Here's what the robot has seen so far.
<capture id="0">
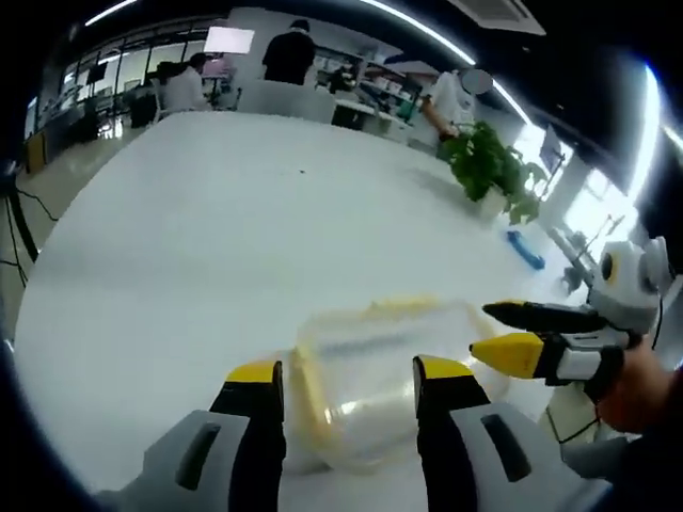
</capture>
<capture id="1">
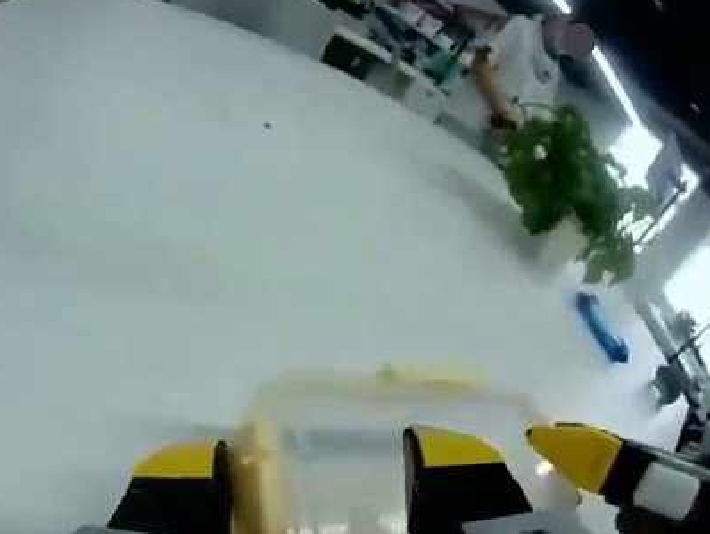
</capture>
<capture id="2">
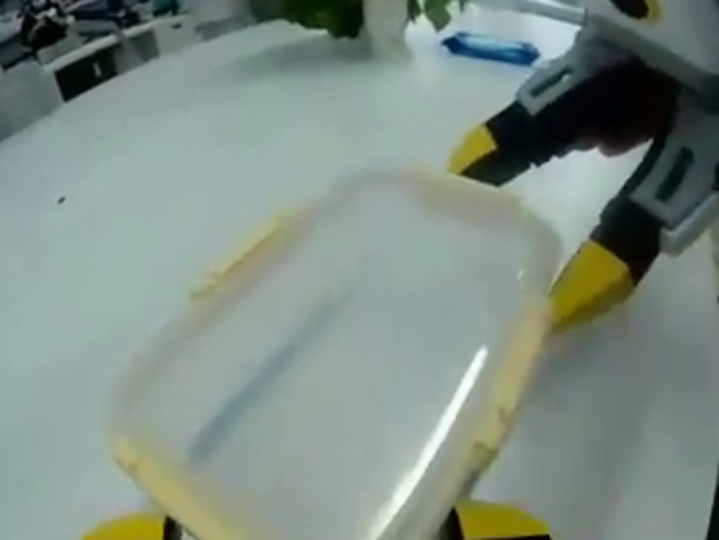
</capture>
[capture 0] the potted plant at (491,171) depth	53.4 centimetres.
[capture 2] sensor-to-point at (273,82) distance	57.7 centimetres.
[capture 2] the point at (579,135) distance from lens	18.0 centimetres.
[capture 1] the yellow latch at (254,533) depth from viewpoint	8.3 centimetres.
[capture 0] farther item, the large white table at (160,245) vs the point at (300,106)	The point at (300,106).
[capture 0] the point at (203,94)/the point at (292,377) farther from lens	The point at (203,94).
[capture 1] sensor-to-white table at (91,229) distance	18.8 centimetres.
